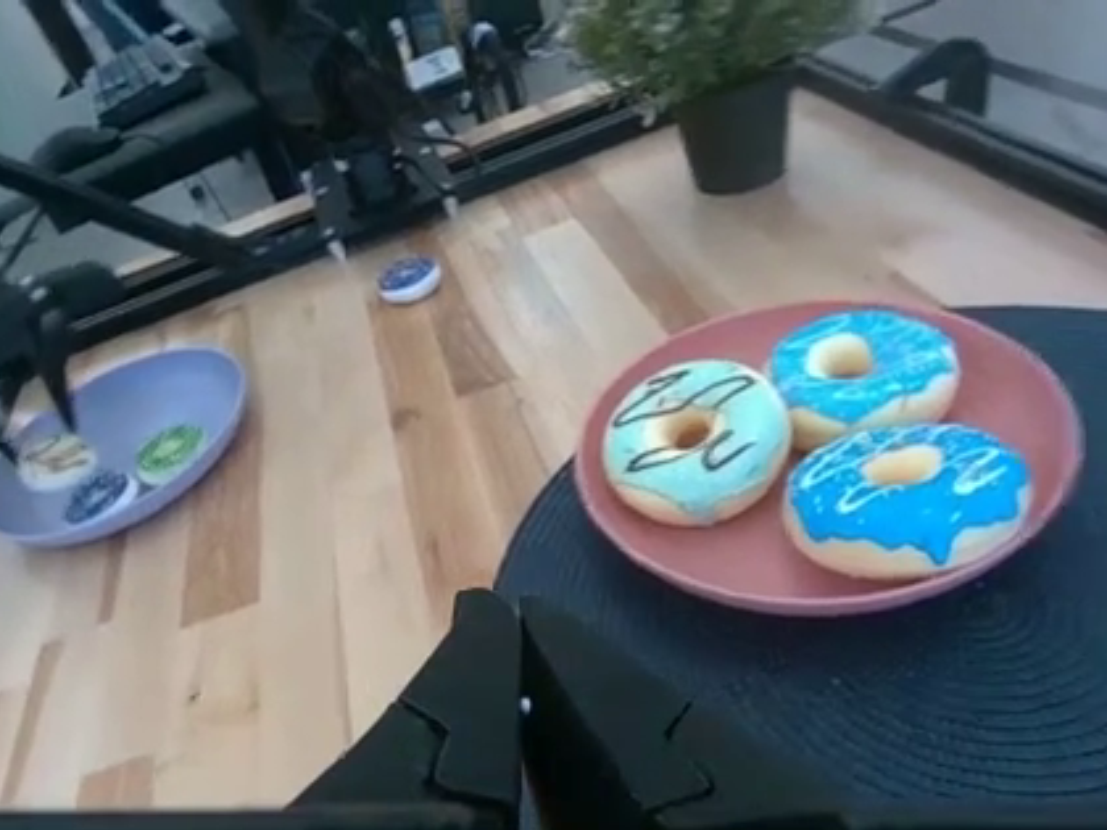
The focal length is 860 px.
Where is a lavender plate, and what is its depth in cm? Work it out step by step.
Location: (170, 396)
Endpoints: (7, 538), (232, 359)
Size in pixels = sqrt((232 - 7)**2 + (538 - 359)**2) = 288 px
True size ~ 18.7 cm
Depth = focal length * true size / size in pixels = 860 * 18.7 / 288 = 55.8 cm
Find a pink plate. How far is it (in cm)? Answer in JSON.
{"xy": [731, 562], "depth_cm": 34.7}
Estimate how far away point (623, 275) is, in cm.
56.9
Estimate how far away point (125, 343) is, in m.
0.754
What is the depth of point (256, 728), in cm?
37.6
